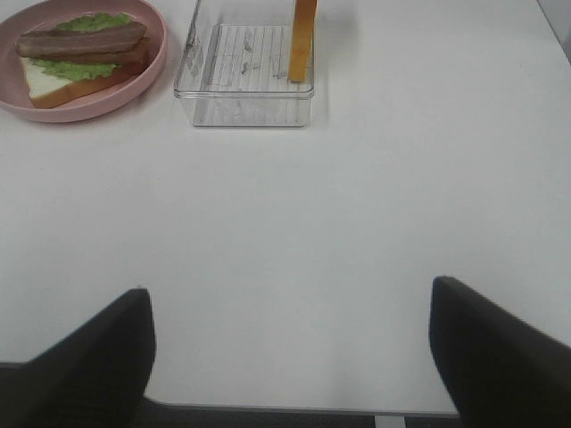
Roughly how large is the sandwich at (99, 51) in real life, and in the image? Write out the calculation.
True size ~ 13.1 cm
Endpoints: (24, 74), (146, 38)
Size in pixels = sqrt((146 - 24)**2 + (74 - 38)**2) = 127 px
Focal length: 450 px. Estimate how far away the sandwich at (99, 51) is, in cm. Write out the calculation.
Distance = focal length * true size / size in pixels = 450 * 13.1 / 127 = 46.4 cm
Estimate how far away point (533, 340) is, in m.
0.085
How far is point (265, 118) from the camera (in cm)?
43.6
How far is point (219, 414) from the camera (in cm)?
30.2
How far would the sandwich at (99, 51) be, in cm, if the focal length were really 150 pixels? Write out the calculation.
Distance = focal length * true size / size in pixels = 150 * 13.1 / 127 = 15.5 cm
